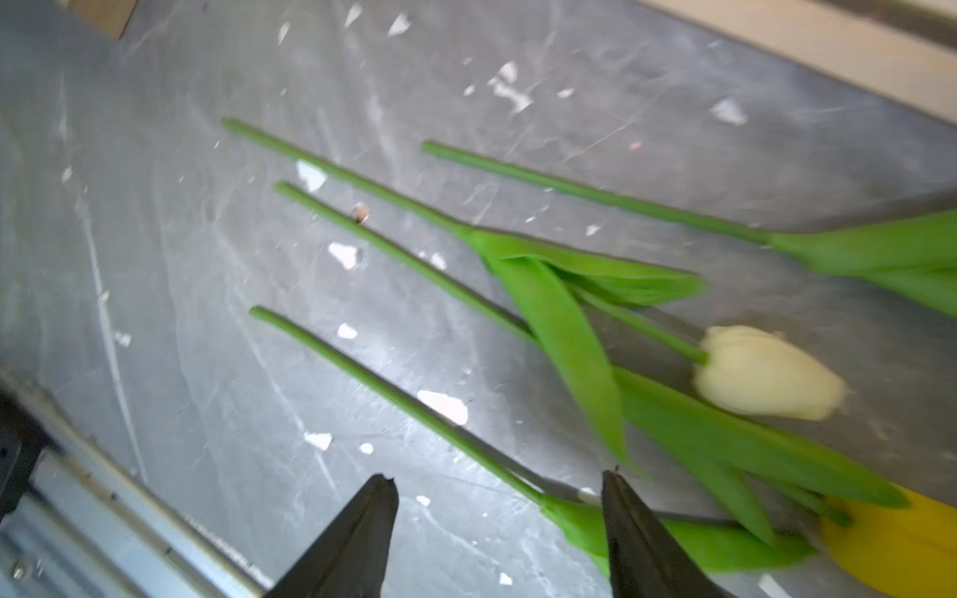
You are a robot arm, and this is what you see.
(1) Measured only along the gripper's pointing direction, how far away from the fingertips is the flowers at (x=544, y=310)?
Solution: 2.4 inches
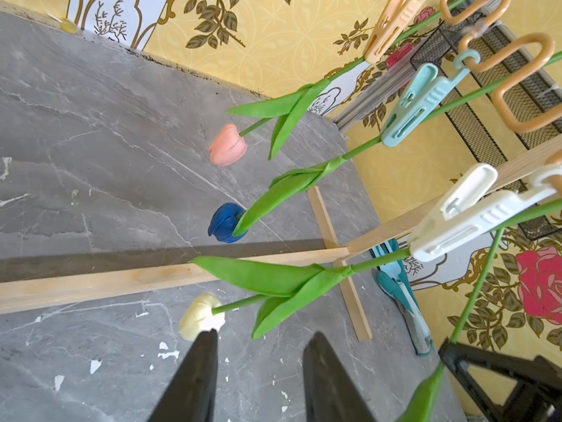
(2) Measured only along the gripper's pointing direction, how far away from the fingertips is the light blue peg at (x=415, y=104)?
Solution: 5.5 inches
